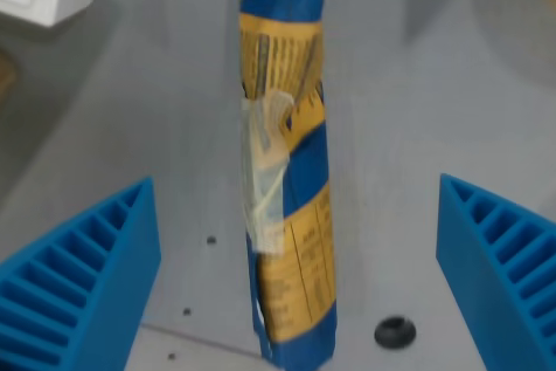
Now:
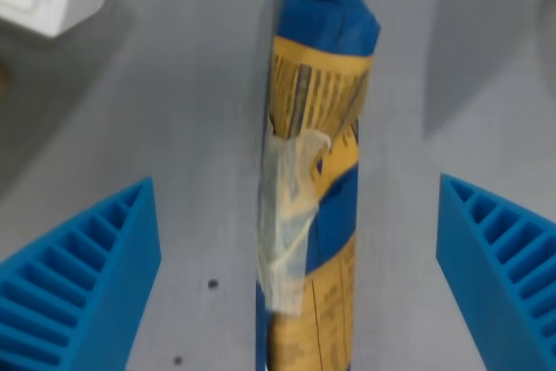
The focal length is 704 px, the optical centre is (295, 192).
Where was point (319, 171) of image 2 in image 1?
[289, 128]
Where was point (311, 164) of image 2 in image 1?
[280, 121]
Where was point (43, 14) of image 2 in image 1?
[40, 8]
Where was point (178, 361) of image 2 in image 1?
[187, 312]
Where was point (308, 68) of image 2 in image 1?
[267, 37]
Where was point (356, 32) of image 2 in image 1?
[303, 1]
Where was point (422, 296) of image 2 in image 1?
[396, 238]
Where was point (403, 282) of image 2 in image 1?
[378, 226]
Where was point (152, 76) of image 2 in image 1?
[140, 58]
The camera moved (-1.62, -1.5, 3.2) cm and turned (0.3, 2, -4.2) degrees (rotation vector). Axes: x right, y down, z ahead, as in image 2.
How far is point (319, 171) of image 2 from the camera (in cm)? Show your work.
Same point in image 1: (289, 128)
Lens distortion: small
Without the rotation = (289, 128) rotated by (-0.3, -2, 4.2) degrees = (269, 130)
Parallax in x = 269 - 319 = -50 px
Pixels from centre = 269 - 295 = -26 px
Depth = (focal length × move right - pixels from centre × move ahead) / parallax = (704 × (-1.62) - (-26) × 3.2) / (-50) = (-1140.48 - (-83.2)) / (-50) = -1057.28 / (-50) = 21.1 cm
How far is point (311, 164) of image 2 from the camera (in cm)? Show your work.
Same point in image 1: (280, 121)
Lens distortion: small
Without the rotation = (280, 121) rotated by (-0.3, -2, 4.2) degrees = (261, 123)
Parallax in x = 261 - 311 = -50 px
Pixels from centre = 261 - 295 = -34 px
Depth = (focal length × move right - pixels from centre × move ahead) / parallax = (704 × (-1.62) - (-34) × 3.2) / (-50) = (-1140.48 - (-108.8)) / (-50) = -1031.68 / (-50) = 20.6 cm
